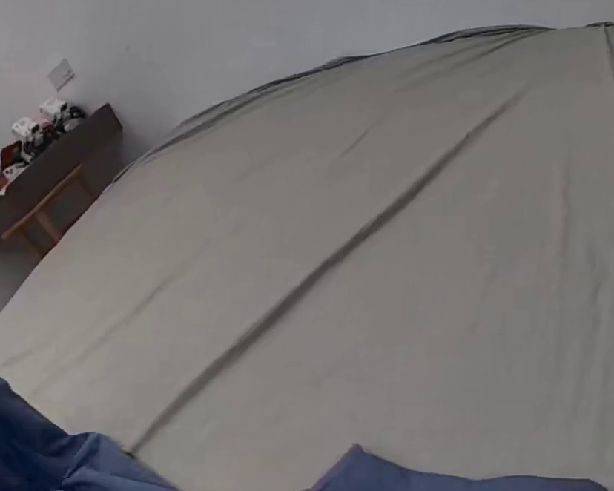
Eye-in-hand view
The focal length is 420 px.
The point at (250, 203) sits 25.9 inches from the camera.
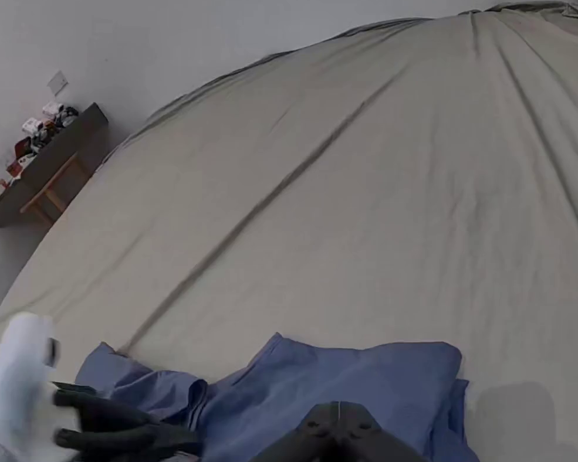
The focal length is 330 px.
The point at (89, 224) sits 33.0 inches from the camera.
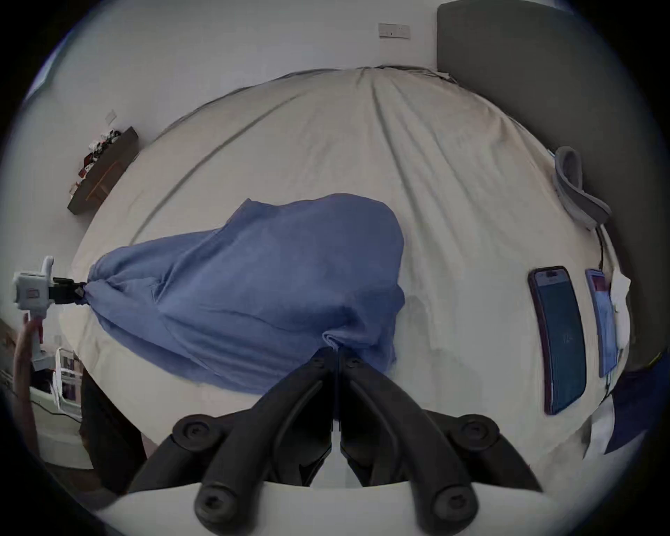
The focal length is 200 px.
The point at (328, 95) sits 16.9 inches from the camera.
